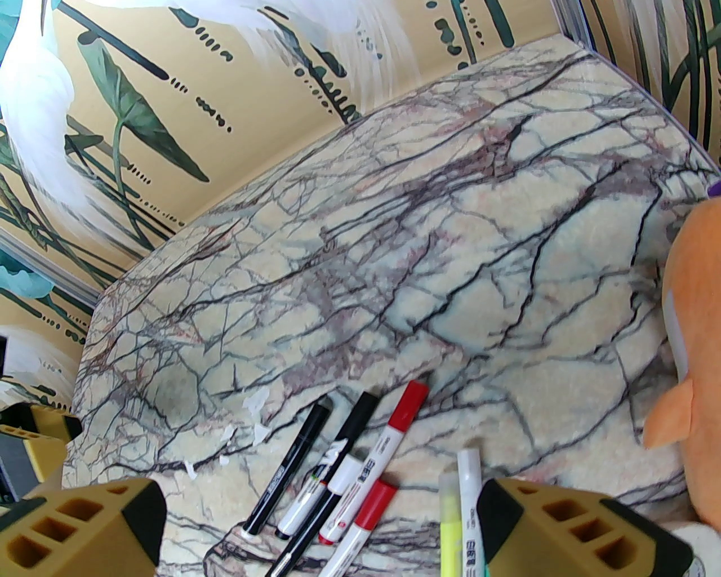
1. Along the camera's left-right direction, which way would the whitish cap @ (469,465) have to move to get closer to the black caps @ (318,417): left or right?
Left
2. Would it be a mistake to describe the whitish cap @ (469,465) as being to the left of the black caps @ (318,417) in this photo?
Yes
3. From the camera's perspective, should a hand pushing the red caps @ (410,402) sideways toward the gripper start on its left or right side?
Right
